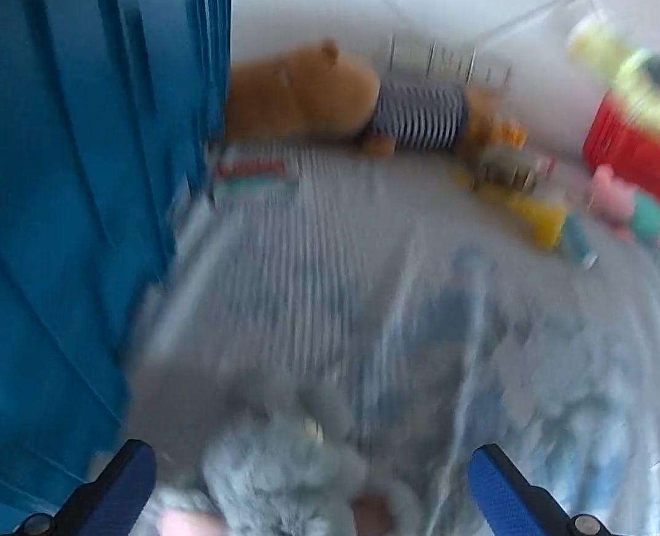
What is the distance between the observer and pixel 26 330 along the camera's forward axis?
0.317 ft

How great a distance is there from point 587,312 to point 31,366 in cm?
52.2

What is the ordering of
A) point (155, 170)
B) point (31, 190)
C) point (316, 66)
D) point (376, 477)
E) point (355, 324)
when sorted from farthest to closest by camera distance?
point (316, 66) → point (355, 324) → point (376, 477) → point (155, 170) → point (31, 190)

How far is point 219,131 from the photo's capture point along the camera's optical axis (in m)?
0.42

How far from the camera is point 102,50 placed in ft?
0.42

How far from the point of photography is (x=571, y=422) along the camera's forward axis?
284mm

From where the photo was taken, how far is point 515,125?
552 millimetres

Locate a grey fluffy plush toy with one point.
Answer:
[279, 517]

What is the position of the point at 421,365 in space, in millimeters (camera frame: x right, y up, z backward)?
(81, -83, -317)

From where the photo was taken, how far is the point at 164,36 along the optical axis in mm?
191

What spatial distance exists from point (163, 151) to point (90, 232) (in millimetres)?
102

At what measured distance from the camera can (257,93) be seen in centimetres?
48.7

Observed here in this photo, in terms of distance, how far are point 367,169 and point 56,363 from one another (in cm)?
50.2

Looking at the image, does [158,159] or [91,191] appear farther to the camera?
[158,159]

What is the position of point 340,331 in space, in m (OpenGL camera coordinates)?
(0.009, -0.057, -0.336)

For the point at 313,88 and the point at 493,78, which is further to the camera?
the point at 493,78

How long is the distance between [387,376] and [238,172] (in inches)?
12.89

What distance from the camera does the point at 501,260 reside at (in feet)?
1.44
